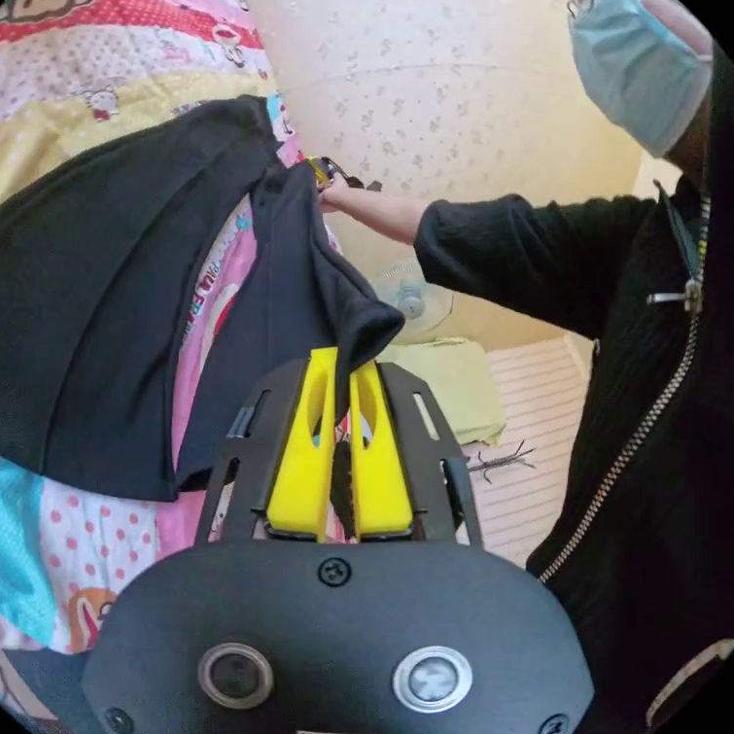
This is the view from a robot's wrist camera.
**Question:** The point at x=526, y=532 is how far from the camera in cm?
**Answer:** About 204.0 cm.

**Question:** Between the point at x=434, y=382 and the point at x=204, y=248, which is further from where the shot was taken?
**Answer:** The point at x=434, y=382.

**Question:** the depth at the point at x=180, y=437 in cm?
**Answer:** About 25.8 cm.

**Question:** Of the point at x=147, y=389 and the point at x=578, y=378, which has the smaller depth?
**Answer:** The point at x=147, y=389.

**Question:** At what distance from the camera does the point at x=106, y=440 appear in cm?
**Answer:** About 17.3 cm.

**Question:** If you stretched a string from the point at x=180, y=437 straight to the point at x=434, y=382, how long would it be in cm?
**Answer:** About 228.2 cm.

